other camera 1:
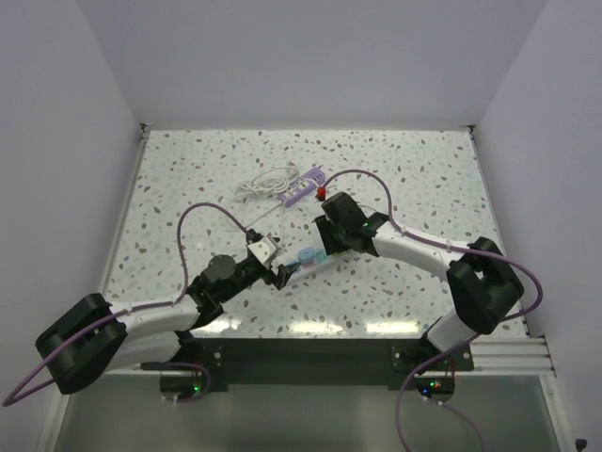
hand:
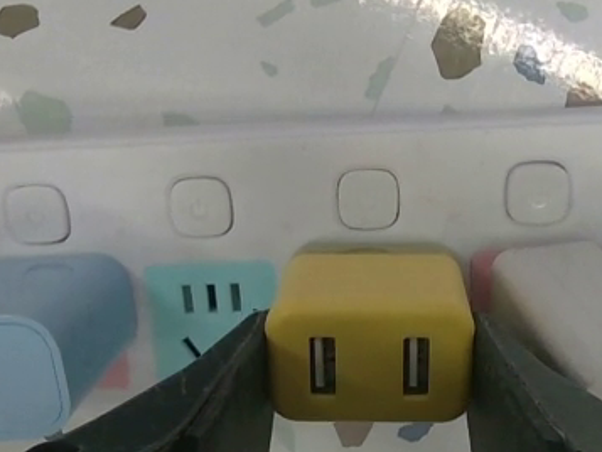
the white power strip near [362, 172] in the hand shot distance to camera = 16.1 centimetres
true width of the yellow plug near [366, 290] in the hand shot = 4.0 centimetres
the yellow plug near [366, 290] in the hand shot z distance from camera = 13.5 centimetres
